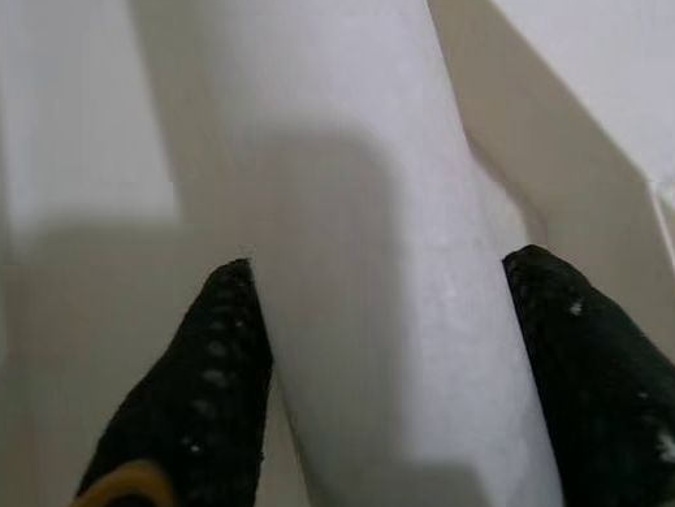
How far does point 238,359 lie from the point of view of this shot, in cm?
Roughly 7.0 centimetres
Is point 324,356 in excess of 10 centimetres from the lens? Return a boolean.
False
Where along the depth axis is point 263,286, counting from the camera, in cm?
Roughly 7.5 centimetres
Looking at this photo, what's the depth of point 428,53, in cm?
Roughly 7.6 centimetres
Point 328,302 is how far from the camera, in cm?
Roughly 6.7 centimetres
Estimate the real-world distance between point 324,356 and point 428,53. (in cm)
Roughly 4.6 centimetres
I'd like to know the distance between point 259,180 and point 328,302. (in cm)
Roughly 2.0 centimetres
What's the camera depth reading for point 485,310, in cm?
Roughly 6.9 centimetres
